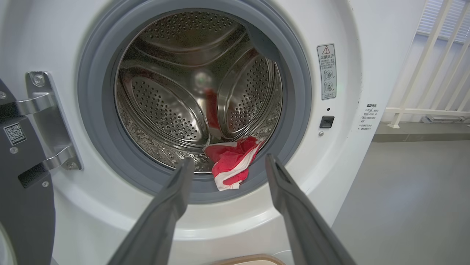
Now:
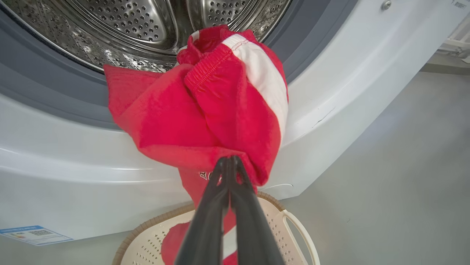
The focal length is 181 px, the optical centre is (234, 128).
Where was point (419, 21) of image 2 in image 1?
[343, 138]
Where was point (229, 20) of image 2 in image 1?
[244, 125]
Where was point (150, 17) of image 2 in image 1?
[192, 126]
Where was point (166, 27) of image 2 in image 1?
[202, 131]
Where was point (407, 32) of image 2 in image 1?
[338, 143]
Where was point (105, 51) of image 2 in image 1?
[163, 149]
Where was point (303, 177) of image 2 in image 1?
hidden
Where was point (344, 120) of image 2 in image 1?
[323, 196]
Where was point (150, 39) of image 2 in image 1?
[191, 139]
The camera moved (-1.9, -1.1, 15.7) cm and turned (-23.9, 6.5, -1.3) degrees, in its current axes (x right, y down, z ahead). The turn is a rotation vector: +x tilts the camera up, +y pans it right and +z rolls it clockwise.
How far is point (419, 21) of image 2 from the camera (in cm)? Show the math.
Same point in image 1: (343, 138)
Lens distortion: too large to triangulate
Estimated depth ≈ 15.9 cm
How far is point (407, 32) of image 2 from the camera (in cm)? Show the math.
Same point in image 1: (338, 143)
Lens distortion: too large to triangulate
Estimated depth ≈ 16.9 cm
